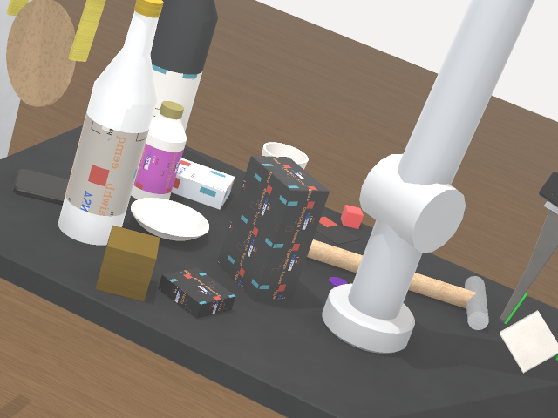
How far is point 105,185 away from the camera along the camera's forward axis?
1448mm

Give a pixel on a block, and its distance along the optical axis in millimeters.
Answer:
[128, 263], 1370 millimeters

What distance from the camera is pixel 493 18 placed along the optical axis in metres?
1.32

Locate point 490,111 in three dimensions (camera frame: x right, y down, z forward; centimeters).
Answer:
(98.7, -45.8, 574.7)

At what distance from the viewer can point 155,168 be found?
1617 mm

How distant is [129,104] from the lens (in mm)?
1409

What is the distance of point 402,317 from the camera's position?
1.47 m

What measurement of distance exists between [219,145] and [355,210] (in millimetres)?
2526

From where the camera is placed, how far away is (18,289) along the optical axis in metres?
2.98

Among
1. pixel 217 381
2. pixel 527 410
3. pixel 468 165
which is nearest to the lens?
pixel 217 381

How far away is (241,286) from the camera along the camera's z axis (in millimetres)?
1491

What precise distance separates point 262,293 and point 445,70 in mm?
346

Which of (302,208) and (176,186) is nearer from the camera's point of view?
(302,208)

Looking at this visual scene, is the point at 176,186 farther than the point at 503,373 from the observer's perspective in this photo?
Yes

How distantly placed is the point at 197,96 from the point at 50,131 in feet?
2.87

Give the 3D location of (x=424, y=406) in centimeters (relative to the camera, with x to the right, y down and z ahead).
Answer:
(16.1, 21.9, 136.7)

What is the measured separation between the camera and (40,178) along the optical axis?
158.3 centimetres

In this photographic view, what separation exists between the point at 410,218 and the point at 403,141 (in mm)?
3587
